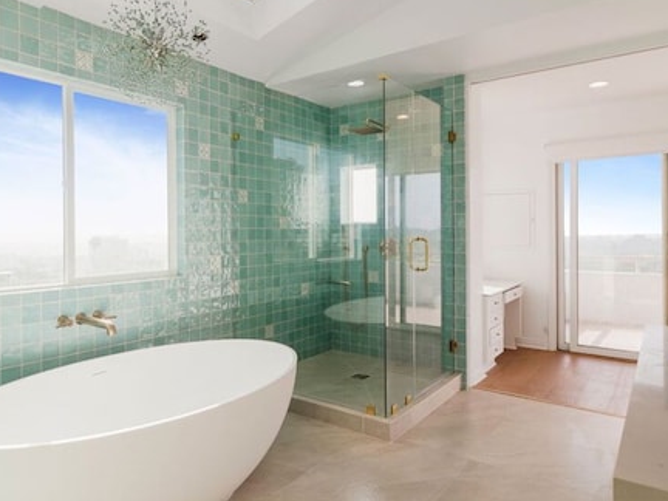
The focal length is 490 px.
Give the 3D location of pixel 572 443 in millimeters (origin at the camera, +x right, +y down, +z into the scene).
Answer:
(1398, 1141, 3106)

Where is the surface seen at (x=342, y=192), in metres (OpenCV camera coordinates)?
(0.05, -0.44, 3.71)

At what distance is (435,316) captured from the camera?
3900 mm

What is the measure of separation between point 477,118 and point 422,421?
2359 millimetres

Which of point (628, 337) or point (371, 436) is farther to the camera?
point (628, 337)

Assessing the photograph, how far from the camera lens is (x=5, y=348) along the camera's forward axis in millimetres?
2313

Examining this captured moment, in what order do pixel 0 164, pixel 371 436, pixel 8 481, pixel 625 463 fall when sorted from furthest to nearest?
pixel 371 436, pixel 0 164, pixel 8 481, pixel 625 463

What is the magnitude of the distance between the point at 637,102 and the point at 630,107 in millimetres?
68

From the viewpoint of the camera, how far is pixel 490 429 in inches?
129

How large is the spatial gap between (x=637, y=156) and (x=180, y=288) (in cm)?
442

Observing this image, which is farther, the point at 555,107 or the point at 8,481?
the point at 555,107

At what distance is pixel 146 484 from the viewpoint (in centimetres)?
175

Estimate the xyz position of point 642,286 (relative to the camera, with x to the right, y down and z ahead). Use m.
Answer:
(2.93, 0.34, 5.06)

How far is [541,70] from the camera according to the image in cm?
352

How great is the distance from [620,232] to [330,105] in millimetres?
3138

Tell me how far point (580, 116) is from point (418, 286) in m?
2.80

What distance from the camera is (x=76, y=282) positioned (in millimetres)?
2735

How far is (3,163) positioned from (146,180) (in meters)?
0.89

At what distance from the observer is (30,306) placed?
2.41 m

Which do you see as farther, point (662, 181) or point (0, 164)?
point (662, 181)

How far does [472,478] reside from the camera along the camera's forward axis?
264cm

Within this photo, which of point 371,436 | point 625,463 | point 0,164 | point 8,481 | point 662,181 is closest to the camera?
point 625,463

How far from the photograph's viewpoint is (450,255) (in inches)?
159
